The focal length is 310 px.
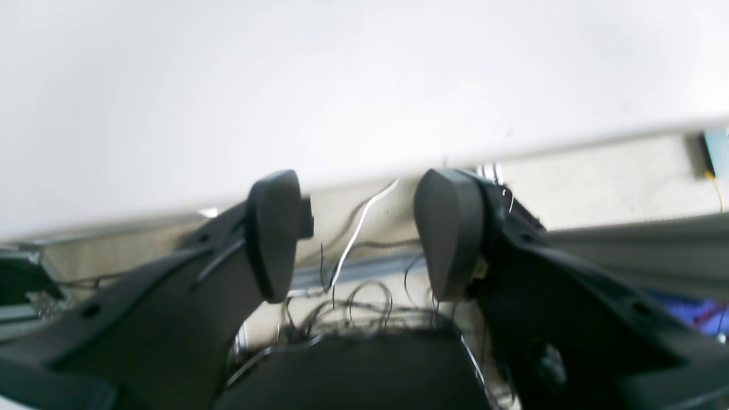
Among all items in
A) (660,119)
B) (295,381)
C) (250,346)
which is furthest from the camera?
(250,346)

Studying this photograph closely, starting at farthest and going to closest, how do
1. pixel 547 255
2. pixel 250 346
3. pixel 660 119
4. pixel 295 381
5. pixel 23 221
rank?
1. pixel 250 346
2. pixel 295 381
3. pixel 23 221
4. pixel 660 119
5. pixel 547 255

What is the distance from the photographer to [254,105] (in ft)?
0.618

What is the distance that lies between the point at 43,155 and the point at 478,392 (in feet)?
1.872

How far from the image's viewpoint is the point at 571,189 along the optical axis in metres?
0.858

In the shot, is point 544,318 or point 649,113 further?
point 649,113

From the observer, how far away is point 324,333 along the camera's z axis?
91.3 cm

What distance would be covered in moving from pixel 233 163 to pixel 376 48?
0.108 metres

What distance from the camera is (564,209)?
2.805 feet

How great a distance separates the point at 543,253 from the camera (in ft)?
0.227

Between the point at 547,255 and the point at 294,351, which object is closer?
the point at 547,255

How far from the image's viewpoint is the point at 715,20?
146 mm

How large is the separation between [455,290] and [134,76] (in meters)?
0.246

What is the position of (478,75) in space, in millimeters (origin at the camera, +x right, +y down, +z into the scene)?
(57, -71, 165)

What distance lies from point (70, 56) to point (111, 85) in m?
0.049

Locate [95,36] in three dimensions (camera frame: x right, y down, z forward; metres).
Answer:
(-0.198, -0.124, 0.218)

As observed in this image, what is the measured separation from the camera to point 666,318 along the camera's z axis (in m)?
0.052

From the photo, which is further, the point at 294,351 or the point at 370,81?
the point at 294,351

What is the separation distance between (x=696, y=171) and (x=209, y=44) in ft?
3.758

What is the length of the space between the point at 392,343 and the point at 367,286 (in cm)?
20.3

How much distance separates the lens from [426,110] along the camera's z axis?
0.552 feet

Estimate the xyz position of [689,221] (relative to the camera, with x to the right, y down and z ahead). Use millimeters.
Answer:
(236, 10, 225)

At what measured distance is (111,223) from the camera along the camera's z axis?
7.92 inches
